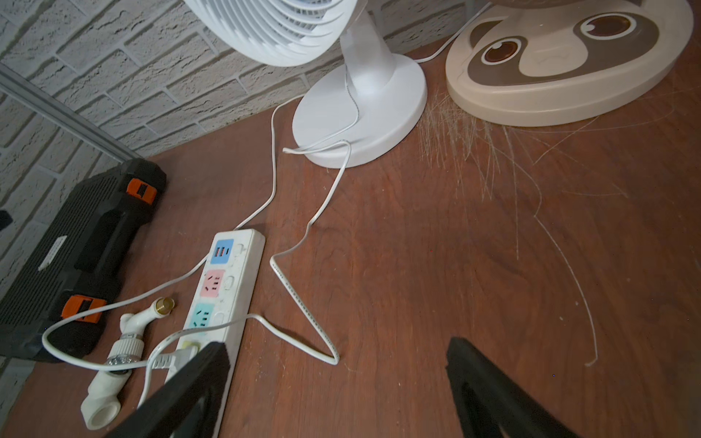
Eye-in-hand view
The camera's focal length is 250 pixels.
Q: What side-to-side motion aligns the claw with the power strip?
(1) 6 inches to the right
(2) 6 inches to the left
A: 2
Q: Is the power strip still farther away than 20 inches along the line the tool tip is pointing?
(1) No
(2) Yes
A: 1
